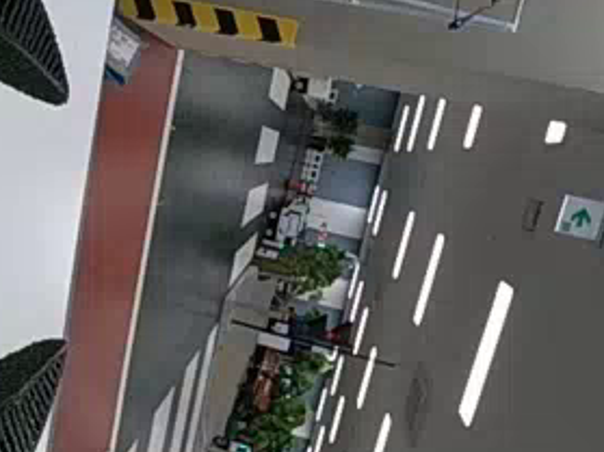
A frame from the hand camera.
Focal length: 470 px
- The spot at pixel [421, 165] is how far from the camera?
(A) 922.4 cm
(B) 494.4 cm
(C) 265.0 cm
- (A) 922.4 cm
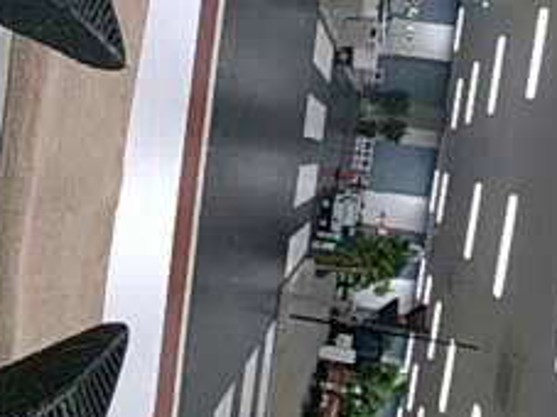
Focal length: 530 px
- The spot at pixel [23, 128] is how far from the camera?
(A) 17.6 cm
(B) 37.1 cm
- (B) 37.1 cm
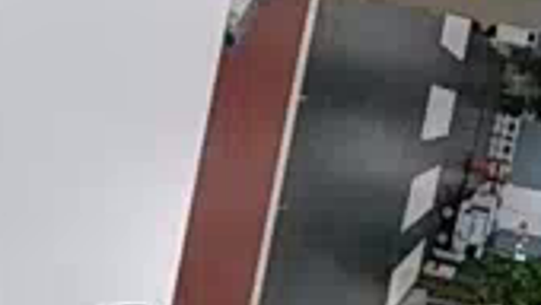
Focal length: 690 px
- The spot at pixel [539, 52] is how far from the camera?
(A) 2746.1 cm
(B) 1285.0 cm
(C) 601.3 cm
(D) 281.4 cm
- (B) 1285.0 cm
